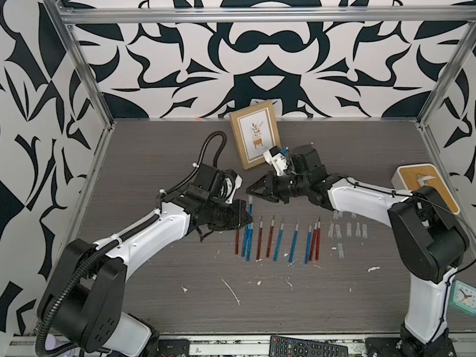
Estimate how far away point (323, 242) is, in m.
0.940
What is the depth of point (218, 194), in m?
0.723
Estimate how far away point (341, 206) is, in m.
0.693
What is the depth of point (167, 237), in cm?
57.7
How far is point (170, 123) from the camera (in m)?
1.246
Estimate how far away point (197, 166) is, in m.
0.710
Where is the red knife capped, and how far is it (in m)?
(268, 248), 0.922 m
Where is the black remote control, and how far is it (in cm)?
(284, 347), 76.1 cm
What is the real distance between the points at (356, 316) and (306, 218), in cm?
28.0
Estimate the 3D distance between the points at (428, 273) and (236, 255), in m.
0.515
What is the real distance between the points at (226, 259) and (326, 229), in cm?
29.6
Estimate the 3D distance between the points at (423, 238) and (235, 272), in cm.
51.3
